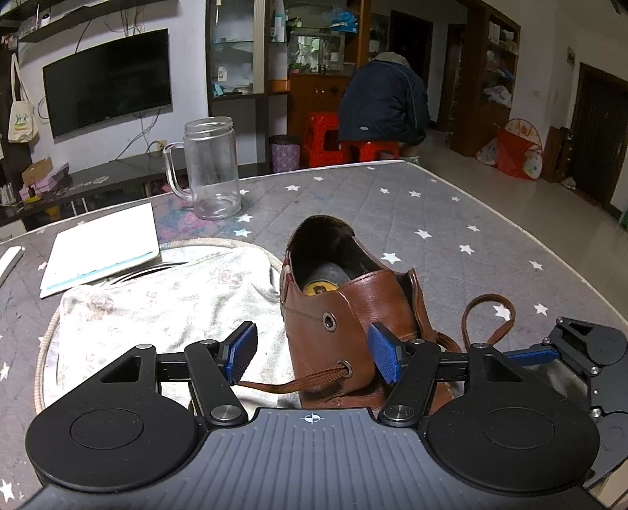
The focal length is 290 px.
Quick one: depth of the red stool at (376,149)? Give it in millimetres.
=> Maybe 1734 millimetres.
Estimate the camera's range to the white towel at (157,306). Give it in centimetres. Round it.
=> Around 28 centimetres.
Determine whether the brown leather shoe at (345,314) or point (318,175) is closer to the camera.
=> Should be the brown leather shoe at (345,314).
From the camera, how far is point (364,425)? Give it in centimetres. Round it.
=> The camera is 6 centimetres from point (364,425).
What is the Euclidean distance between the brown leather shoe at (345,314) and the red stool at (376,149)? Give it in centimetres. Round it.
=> Estimated: 177 centimetres.
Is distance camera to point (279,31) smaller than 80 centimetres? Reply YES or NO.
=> NO
